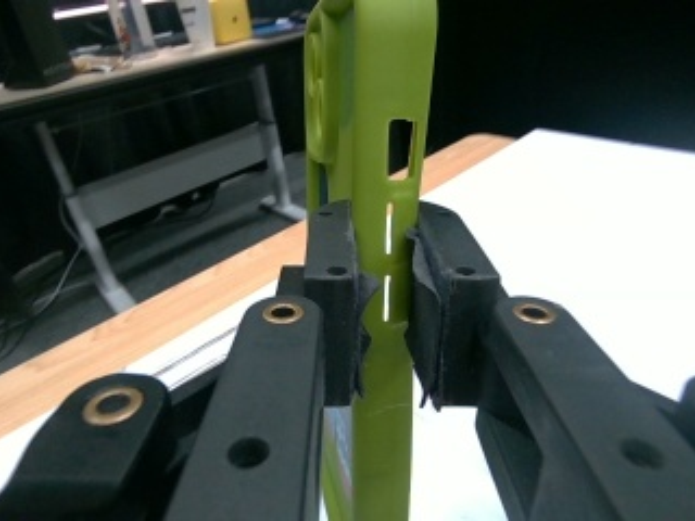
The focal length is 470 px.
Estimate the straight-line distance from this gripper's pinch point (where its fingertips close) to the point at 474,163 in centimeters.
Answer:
54.8

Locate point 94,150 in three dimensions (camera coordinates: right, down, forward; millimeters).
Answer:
(-831, -361, 1542)

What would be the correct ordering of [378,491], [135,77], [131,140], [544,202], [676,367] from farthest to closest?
1. [131,140]
2. [135,77]
3. [544,202]
4. [676,367]
5. [378,491]

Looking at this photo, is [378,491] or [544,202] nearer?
[378,491]

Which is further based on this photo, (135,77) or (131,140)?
(131,140)

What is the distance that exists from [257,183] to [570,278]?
6.549 feet

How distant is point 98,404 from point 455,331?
0.183 ft

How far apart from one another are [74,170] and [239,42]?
2.340 feet

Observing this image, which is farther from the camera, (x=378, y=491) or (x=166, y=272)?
(x=166, y=272)

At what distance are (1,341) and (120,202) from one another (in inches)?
21.80

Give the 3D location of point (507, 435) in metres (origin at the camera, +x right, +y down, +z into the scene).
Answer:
(0.026, 0.029, 0.077)

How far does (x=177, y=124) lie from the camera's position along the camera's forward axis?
1.746 metres

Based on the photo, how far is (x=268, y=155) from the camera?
1.822 metres

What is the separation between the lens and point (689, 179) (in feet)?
1.609

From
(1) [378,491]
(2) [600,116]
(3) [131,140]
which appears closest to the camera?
(1) [378,491]

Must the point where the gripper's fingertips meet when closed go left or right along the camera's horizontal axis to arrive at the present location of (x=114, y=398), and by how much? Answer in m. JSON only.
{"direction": "left", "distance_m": 0.041}

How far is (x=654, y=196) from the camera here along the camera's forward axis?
46.7 centimetres

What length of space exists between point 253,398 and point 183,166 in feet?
5.793

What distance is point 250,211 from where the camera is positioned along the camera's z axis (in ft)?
6.540

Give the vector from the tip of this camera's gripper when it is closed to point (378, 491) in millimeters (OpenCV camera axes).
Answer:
(-2, 58, 10)

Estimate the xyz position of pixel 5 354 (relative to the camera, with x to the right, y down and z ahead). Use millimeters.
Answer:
(-1007, 279, 1378)

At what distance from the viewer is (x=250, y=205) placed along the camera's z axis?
2.047 meters

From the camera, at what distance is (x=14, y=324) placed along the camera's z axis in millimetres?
1506

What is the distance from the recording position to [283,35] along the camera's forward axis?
127.5 centimetres

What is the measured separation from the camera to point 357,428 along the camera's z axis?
111 millimetres

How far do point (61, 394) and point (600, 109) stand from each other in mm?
1135

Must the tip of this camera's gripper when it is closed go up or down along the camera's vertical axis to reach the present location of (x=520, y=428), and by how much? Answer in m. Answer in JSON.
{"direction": "down", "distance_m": 0.025}
